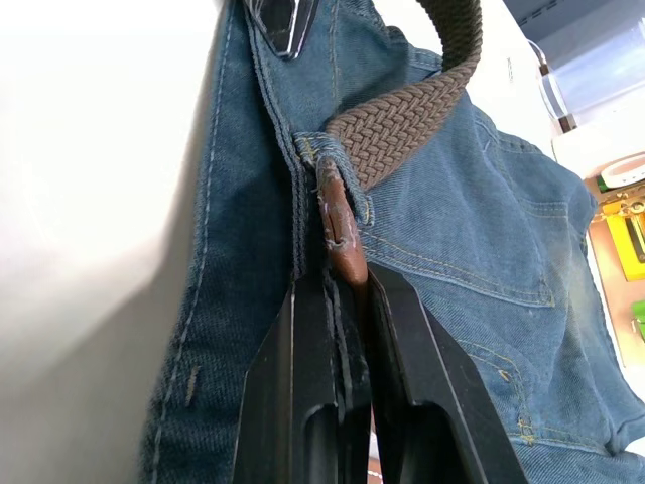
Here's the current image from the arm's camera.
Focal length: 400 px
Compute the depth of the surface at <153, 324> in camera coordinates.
approximately 9.7 centimeters
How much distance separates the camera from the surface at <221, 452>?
approximately 9.1 centimeters
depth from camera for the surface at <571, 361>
approximately 27.3 centimeters
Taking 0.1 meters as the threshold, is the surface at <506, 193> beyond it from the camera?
yes
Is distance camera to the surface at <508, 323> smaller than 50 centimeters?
yes
